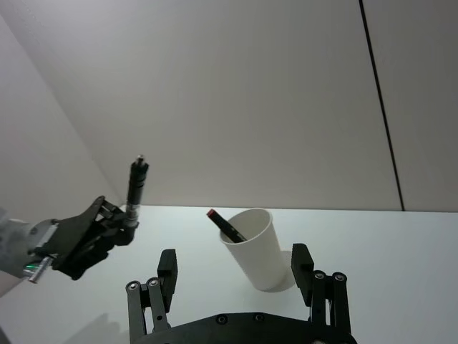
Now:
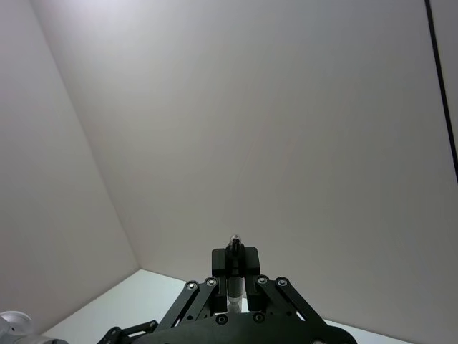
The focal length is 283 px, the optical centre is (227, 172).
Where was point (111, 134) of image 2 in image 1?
[70, 75]
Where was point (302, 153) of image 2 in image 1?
[248, 62]
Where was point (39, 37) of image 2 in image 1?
out of view
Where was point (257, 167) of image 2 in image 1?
[212, 83]
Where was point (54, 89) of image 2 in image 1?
out of view
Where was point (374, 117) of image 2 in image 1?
[303, 15]
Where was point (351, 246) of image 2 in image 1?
[297, 141]
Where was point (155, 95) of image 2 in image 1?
[106, 25]
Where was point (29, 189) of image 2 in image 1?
out of view
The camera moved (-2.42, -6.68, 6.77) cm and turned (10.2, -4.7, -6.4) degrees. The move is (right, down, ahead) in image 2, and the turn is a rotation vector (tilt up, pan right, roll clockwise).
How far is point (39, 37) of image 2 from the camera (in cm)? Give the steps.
In image 1: out of view, so can't triangulate
Estimated depth ≈ 82.8 cm
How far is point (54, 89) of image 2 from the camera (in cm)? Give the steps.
In image 1: out of view, so can't triangulate
Estimated depth ≈ 85.2 cm
